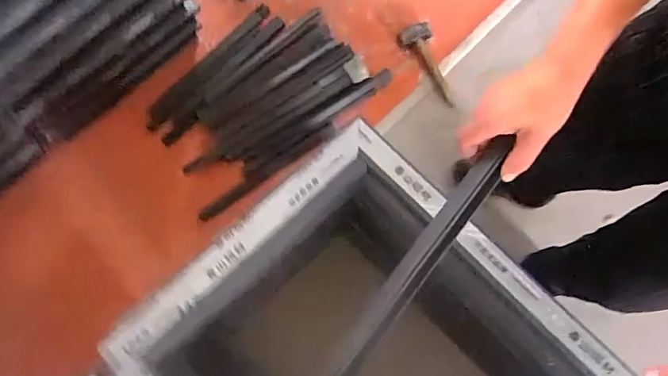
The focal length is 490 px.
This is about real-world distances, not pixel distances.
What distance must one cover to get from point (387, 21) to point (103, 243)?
111.0cm

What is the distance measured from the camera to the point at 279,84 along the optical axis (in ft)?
4.58

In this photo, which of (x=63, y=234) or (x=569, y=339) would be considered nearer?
(x=569, y=339)

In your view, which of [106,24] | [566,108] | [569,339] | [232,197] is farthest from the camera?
[232,197]

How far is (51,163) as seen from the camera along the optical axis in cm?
127.4

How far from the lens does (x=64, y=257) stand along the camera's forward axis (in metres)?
1.25

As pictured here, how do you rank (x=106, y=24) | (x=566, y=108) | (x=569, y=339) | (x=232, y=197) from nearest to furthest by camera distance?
(x=566, y=108)
(x=569, y=339)
(x=106, y=24)
(x=232, y=197)

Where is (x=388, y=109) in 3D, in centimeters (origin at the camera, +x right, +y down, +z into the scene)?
(15.7, -22.6, 141.9)

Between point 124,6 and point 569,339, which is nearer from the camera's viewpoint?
point 569,339

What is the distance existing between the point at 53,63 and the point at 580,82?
117.3cm

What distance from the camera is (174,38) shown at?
4.552 ft

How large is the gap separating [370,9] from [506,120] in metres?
1.26

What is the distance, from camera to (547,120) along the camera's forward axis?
18.81 inches

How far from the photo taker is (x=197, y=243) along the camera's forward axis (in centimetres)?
139.4

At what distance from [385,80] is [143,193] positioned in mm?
745

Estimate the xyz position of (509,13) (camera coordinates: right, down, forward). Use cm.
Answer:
(51.7, -51.2, 144.0)

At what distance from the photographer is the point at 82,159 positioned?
1295 millimetres

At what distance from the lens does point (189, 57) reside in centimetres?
144.3

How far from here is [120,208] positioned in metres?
1.31

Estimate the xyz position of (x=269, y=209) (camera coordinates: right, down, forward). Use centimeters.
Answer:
(-10.2, 3.4, 77.3)

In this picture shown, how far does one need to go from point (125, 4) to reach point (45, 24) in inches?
7.46

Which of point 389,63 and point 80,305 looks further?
point 389,63

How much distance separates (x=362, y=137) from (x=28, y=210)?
932 millimetres
